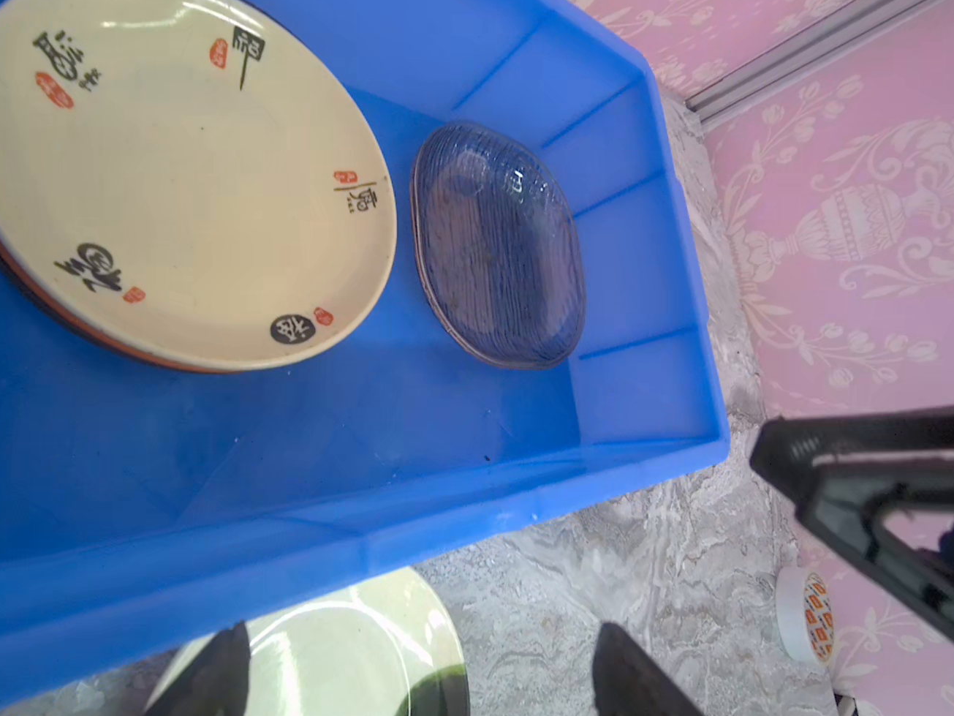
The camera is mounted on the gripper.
Operator: Which ways, and how much each, should the gripper shift so its fingertips land on the cream plate at (171, 156)?
A: 9.6 centimeters to the left, 7.1 centimeters down, 14.8 centimeters forward
B: 9.6 centimeters to the left, 7.1 centimeters up, 14.8 centimeters forward
C: 9.6 centimeters to the right, 7.1 centimeters up, 14.8 centimeters forward
D: 9.6 centimeters to the right, 7.1 centimeters down, 14.8 centimeters forward
Robot: B
Operator: The plastic bin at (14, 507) closer than 7 centimeters to the fingertips?
A: Yes
B: No
Robot: B
